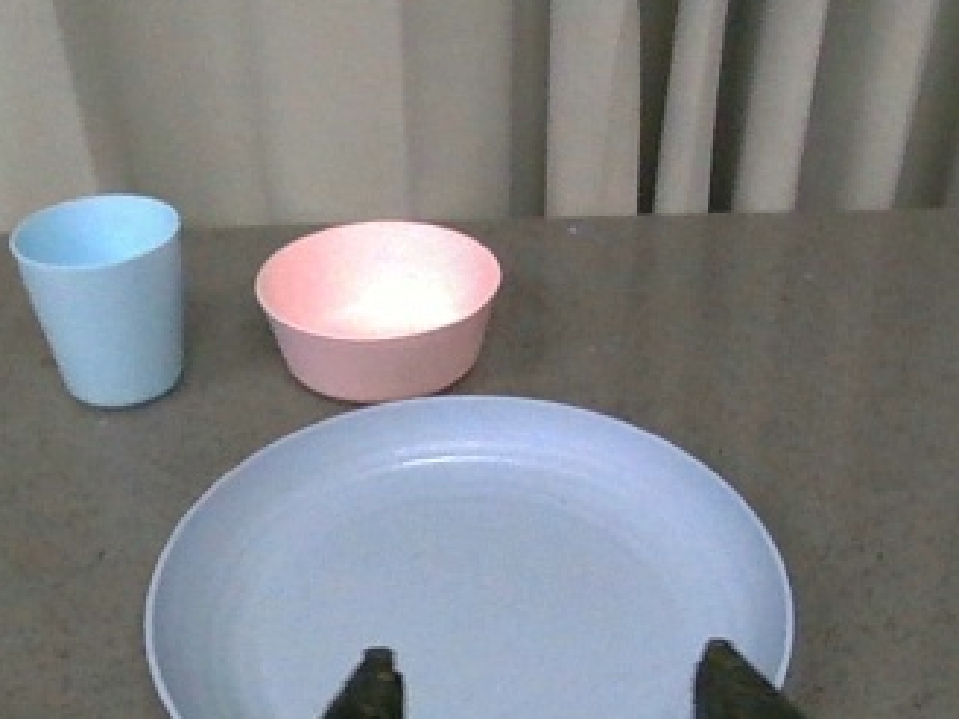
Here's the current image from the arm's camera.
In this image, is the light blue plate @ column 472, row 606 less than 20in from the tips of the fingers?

yes

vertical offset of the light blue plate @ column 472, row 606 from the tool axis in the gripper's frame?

down by 8.2in

